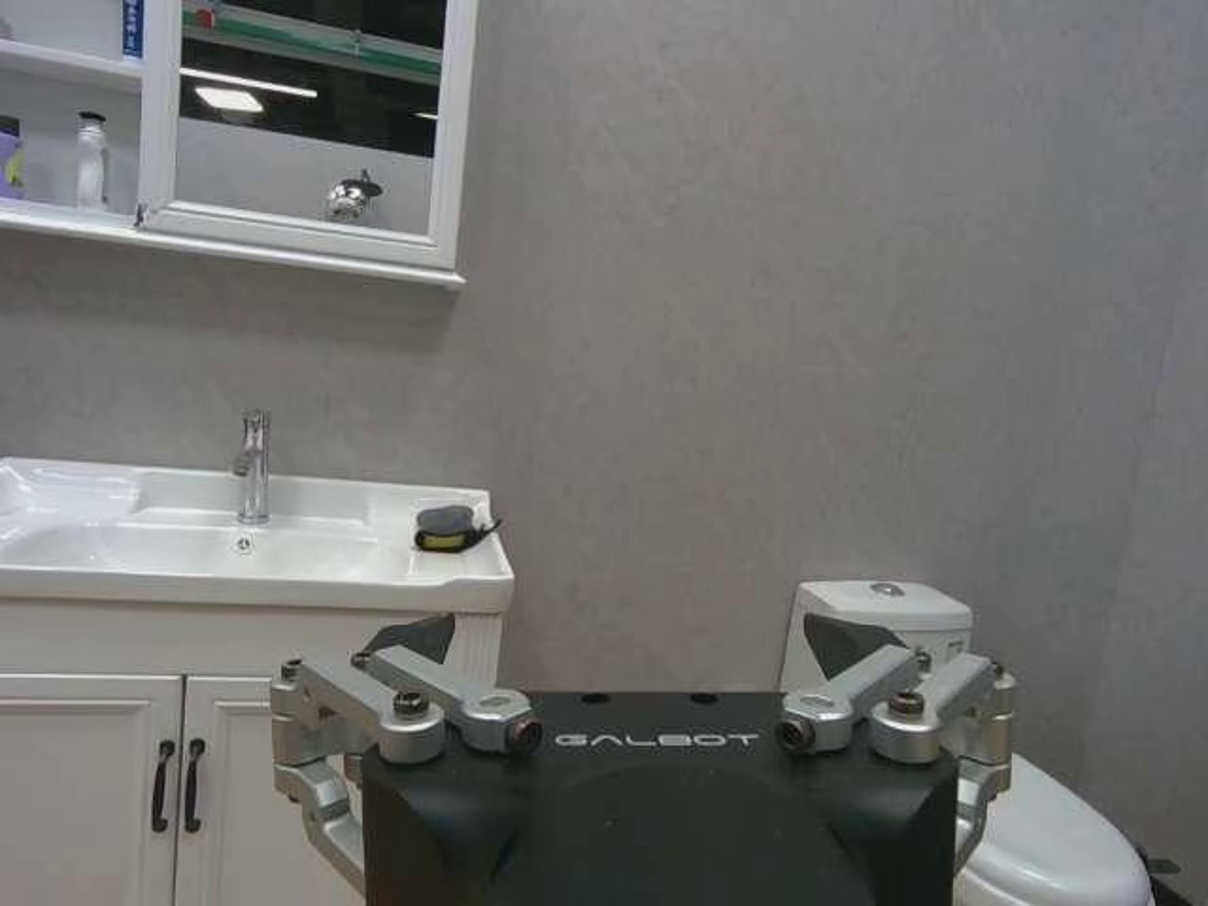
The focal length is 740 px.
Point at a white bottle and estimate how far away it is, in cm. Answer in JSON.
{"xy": [95, 146], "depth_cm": 110.4}
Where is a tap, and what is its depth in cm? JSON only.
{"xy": [250, 463], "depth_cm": 115.4}
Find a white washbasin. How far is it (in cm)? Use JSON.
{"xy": [89, 529], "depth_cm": 112.6}
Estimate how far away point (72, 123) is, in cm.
116.2
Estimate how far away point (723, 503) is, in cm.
151.5
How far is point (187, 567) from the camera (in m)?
1.160
